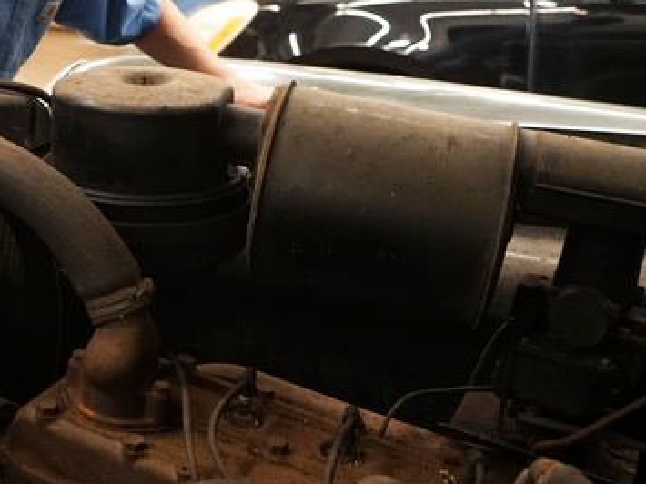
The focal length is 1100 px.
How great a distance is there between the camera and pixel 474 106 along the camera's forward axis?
183 cm

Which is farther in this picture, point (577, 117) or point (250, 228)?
point (577, 117)

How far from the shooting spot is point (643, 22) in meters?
3.39

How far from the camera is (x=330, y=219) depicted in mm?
1147

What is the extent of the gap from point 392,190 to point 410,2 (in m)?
2.54

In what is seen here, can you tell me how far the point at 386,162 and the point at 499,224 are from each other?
0.13m

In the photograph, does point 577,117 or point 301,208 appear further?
point 577,117

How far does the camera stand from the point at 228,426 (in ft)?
3.94

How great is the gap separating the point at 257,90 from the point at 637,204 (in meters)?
0.70

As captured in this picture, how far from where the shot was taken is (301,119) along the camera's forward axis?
1.17 metres

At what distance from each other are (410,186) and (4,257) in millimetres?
561

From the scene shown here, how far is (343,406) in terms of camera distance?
1.28 m

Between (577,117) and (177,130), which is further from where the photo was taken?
(577,117)

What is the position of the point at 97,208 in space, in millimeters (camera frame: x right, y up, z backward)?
(-241, 36, -1156)

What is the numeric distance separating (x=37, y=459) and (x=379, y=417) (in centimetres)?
39

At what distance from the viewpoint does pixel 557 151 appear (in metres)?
1.16

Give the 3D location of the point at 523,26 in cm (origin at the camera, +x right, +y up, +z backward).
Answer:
(62, 67, -345)

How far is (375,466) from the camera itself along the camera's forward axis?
117cm

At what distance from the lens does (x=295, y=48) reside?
3.60 metres

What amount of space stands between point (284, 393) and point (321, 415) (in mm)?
56

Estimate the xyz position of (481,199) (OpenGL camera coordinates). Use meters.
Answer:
(0.16, 0.04, -1.13)
